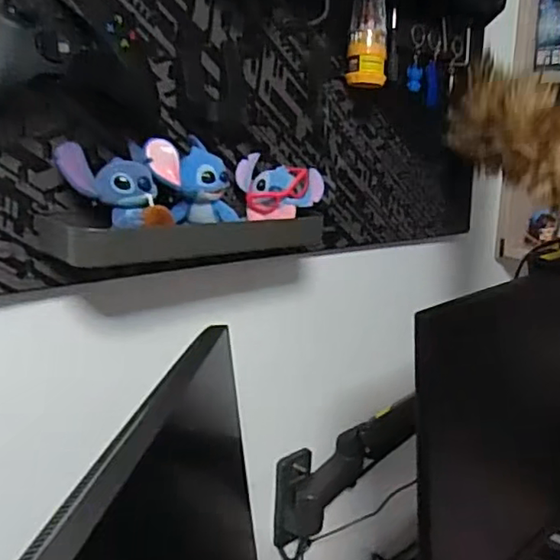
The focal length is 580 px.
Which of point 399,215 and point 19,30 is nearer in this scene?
point 19,30

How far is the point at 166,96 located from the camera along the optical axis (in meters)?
0.600

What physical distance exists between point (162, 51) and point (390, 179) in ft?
1.266

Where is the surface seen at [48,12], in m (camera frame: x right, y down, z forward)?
(-0.171, -0.204, 0.476)

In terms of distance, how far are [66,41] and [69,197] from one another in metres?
0.138

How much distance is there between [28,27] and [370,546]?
923 millimetres

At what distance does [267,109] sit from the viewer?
0.685 meters

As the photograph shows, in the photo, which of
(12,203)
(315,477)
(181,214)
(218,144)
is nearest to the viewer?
(12,203)

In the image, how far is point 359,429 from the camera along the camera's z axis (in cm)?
88.2

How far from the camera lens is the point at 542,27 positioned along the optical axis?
103.6 cm

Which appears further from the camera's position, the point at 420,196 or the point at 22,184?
the point at 420,196

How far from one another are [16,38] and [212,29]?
0.217 meters

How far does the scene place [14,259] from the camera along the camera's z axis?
0.542 m

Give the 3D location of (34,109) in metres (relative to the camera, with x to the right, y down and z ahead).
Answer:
(-0.203, -0.146, 0.537)

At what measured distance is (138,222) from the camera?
0.532 metres

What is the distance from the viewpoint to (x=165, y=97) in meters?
0.599

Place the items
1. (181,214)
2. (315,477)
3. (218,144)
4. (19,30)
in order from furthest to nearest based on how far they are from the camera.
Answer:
1. (315,477)
2. (218,144)
3. (181,214)
4. (19,30)

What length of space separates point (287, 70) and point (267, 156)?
104 millimetres

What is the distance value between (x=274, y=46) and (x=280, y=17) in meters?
0.033

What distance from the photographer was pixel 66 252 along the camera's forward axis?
499mm

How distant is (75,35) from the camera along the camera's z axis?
0.481m

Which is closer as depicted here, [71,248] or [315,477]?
[71,248]

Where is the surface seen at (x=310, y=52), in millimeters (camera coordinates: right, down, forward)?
(40, -277, 707)
